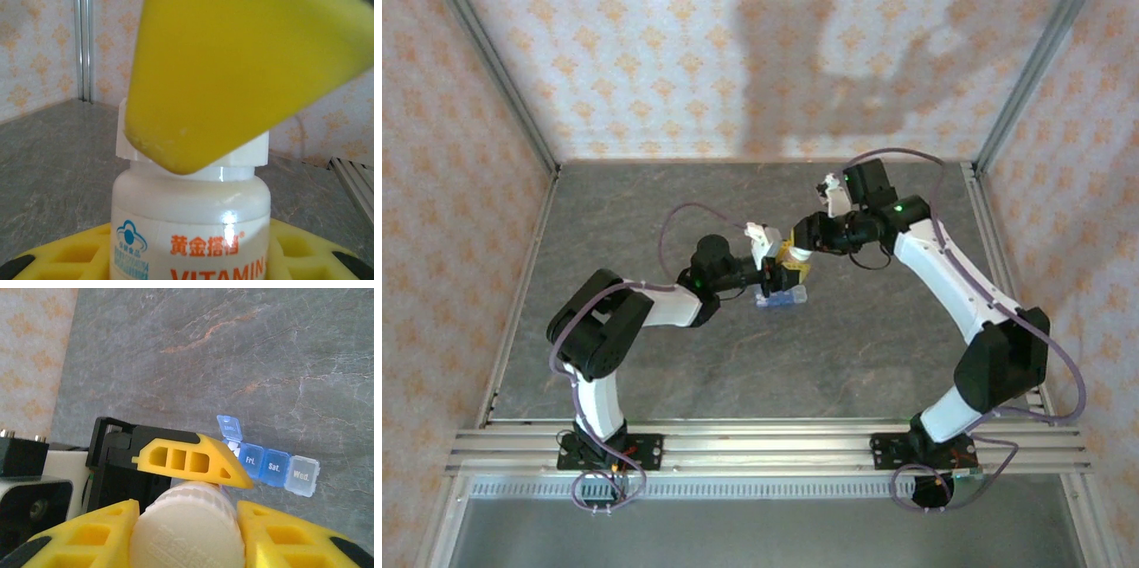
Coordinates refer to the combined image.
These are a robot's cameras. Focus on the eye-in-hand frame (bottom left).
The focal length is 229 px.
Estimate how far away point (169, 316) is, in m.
0.397
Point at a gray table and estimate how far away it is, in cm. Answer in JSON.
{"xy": [304, 352], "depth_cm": 26.7}
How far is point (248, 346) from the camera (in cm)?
30.8
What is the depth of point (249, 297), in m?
0.311
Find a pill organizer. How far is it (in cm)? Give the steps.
Pixel: (269, 463)
Endpoints: (225, 438), (315, 485)
Span in pixels = sqrt((315 - 225)^2 + (485 - 438)^2) = 102 px
Actual span ≈ 11.6 cm
Depth = focal length * actual span / span in pixels = 229 * 11.6 / 102 = 26.0 cm
